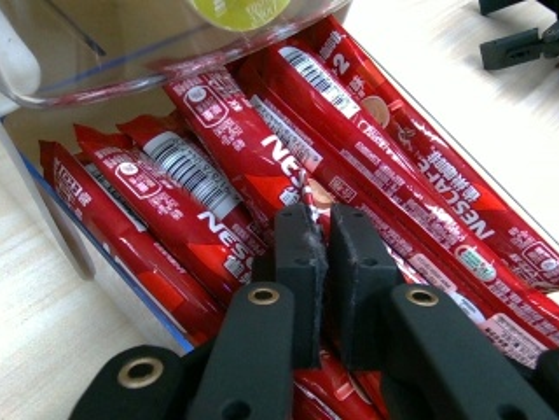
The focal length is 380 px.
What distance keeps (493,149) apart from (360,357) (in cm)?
23.6

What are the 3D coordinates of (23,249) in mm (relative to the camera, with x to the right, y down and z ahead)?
(-107, 17, 160)

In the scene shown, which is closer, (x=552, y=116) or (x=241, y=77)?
(x=241, y=77)

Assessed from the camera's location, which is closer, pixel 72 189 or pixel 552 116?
pixel 72 189

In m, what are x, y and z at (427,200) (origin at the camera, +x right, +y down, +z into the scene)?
(0.048, -0.003, 0.123)

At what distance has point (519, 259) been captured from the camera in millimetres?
142

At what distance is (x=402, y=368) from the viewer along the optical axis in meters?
0.065

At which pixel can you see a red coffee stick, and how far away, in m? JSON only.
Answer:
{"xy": [311, 198], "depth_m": 0.100}

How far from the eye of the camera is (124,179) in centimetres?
10.1

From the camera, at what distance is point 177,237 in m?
0.100

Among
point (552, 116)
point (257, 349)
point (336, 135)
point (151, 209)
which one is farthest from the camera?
point (552, 116)

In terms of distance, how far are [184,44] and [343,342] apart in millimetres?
76

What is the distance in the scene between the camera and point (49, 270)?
0.158 meters

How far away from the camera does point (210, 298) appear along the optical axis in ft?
0.318

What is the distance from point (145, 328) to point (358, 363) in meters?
0.105

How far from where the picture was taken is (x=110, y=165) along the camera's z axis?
101mm

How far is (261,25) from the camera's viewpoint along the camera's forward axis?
9.6 centimetres

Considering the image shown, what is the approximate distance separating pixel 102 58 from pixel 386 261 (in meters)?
0.072
